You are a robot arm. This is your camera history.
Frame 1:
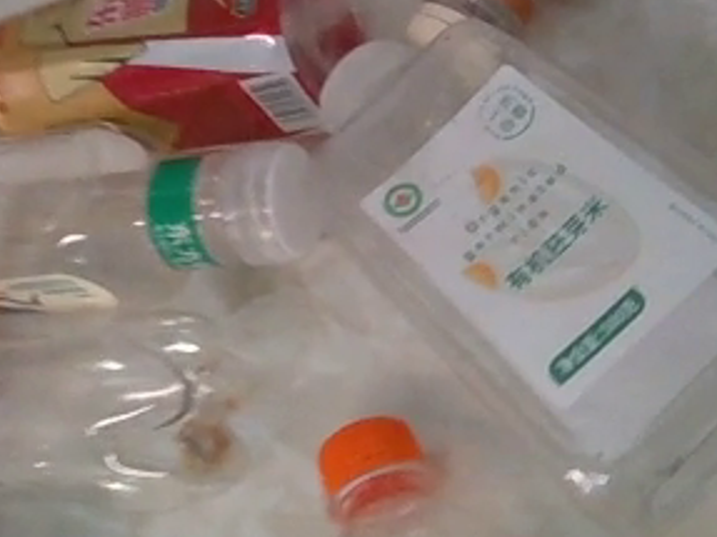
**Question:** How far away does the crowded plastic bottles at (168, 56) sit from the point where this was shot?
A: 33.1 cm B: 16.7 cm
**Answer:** A

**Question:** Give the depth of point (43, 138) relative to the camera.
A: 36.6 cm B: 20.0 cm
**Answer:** A

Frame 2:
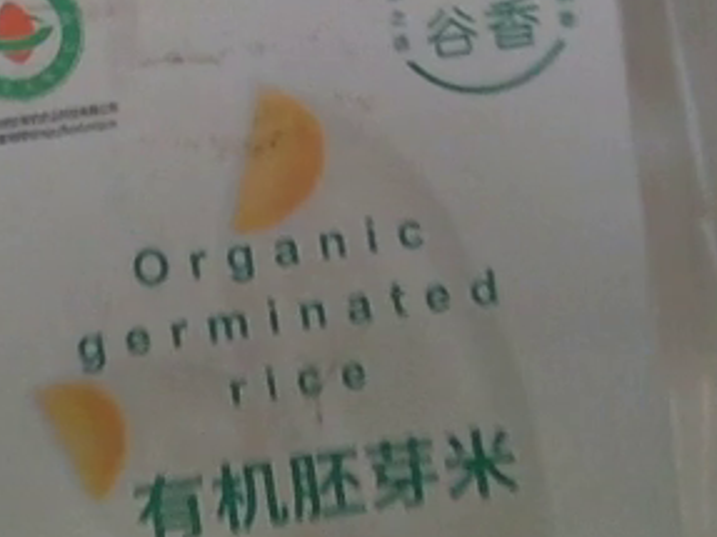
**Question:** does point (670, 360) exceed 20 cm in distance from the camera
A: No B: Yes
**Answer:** A

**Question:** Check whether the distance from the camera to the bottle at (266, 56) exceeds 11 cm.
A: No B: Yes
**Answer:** A

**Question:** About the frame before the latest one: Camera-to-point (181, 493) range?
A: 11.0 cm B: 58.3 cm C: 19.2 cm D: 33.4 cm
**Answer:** D

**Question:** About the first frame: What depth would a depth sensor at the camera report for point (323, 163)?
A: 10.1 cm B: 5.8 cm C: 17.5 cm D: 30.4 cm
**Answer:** D

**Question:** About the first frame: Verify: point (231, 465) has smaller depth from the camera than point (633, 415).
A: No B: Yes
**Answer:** A

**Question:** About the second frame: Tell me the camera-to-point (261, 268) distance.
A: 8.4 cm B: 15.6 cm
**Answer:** A

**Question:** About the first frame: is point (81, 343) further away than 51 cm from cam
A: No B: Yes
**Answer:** A

